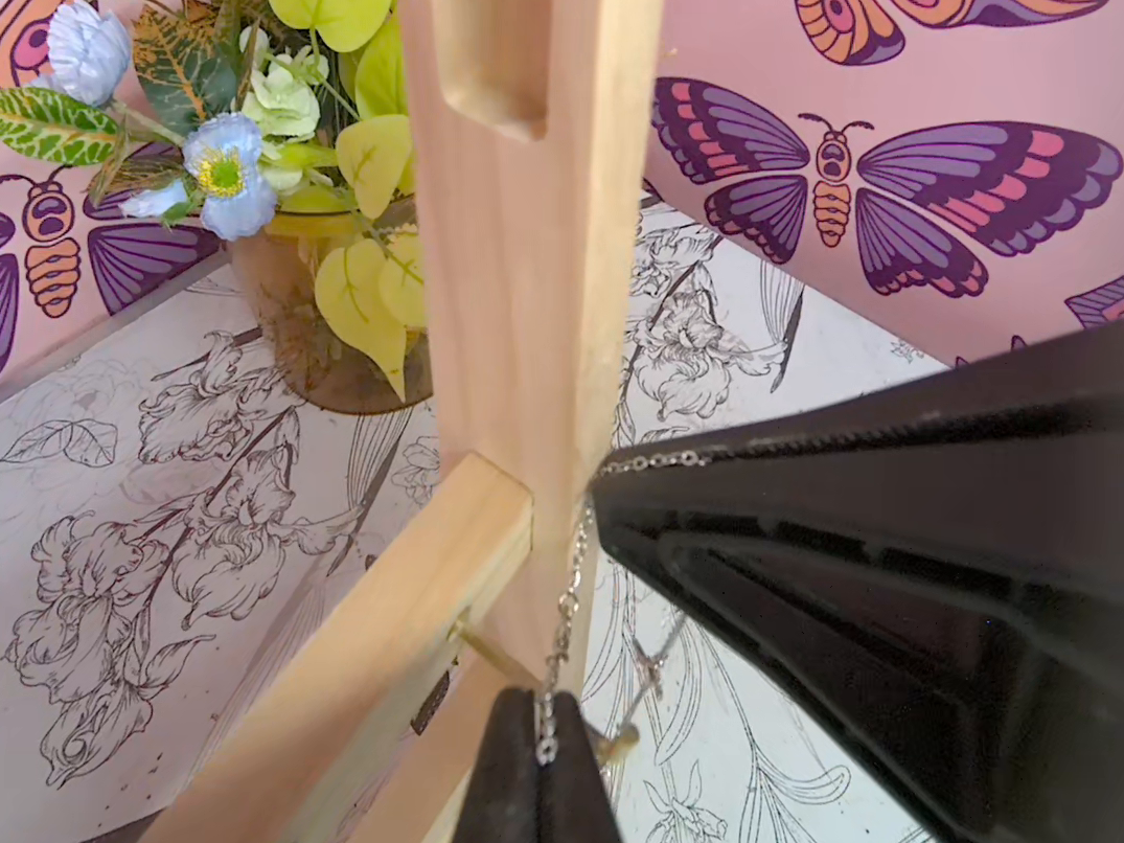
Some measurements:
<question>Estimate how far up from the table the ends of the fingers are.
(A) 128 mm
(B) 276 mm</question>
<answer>B</answer>
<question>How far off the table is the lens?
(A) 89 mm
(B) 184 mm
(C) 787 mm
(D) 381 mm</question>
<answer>D</answer>
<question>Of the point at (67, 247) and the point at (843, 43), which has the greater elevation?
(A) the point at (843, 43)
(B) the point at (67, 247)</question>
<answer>A</answer>
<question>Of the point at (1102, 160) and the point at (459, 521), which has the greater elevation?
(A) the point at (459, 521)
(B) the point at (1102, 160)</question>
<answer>A</answer>
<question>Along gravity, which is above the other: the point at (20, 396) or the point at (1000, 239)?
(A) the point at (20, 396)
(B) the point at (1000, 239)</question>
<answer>B</answer>
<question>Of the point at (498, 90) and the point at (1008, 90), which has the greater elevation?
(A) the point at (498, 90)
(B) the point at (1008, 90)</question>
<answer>A</answer>
